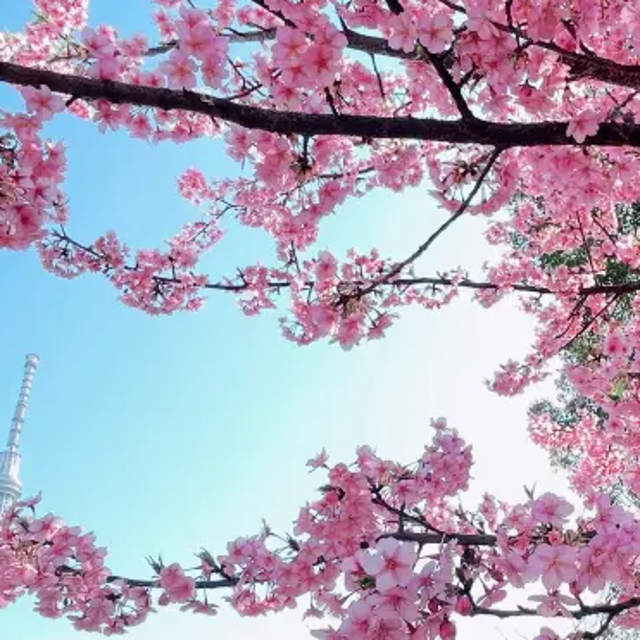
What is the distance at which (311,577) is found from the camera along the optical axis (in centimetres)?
384

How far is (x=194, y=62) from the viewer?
10.8ft

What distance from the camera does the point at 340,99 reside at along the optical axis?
342 centimetres

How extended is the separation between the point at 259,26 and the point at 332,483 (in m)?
3.17

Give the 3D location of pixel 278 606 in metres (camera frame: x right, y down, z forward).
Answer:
(-0.24, 1.69, 4.10)

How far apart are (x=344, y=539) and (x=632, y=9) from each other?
3.66 m

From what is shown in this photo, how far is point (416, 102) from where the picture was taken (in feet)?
16.8

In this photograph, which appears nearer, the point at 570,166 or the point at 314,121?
the point at 314,121

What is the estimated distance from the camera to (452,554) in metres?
2.69

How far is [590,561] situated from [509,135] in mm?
1711

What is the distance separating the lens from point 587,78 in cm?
379

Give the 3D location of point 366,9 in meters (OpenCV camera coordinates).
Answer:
(0.21, -1.35, 3.31)

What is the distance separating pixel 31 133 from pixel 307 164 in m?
1.25

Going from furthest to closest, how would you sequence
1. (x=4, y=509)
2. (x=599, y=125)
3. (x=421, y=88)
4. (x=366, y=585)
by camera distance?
(x=4, y=509)
(x=421, y=88)
(x=599, y=125)
(x=366, y=585)

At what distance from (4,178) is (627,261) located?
19.7 ft

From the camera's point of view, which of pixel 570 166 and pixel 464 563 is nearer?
pixel 464 563

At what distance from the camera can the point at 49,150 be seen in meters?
3.44

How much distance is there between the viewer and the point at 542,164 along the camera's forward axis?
4194 millimetres

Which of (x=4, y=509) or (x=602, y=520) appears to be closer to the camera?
(x=602, y=520)

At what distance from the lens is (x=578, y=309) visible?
252 inches

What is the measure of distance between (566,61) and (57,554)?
3.81 metres

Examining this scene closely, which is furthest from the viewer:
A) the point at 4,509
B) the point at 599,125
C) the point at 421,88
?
the point at 4,509

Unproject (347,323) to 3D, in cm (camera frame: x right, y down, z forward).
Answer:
(19, 4, 490)
